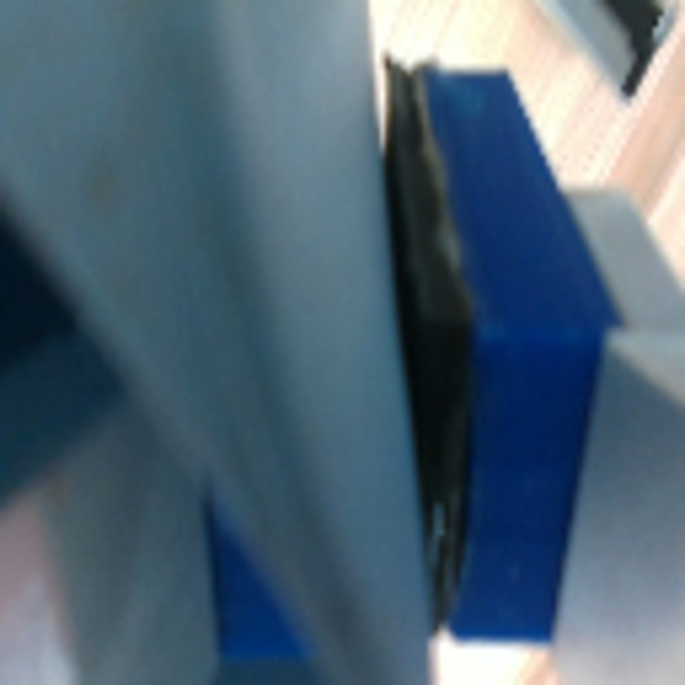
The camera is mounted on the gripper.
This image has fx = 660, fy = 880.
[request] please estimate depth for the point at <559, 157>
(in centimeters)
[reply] Approximately 34.9 cm.
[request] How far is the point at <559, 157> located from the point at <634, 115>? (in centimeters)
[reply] approx 4.0 cm
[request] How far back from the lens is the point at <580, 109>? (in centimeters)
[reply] The depth is 34.1 cm.
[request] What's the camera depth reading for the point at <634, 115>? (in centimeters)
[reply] 34.5 cm.
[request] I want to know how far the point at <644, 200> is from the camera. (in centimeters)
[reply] That's 36.2 cm.
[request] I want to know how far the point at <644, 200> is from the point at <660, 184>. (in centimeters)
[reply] Somewhere around 1.0 cm.
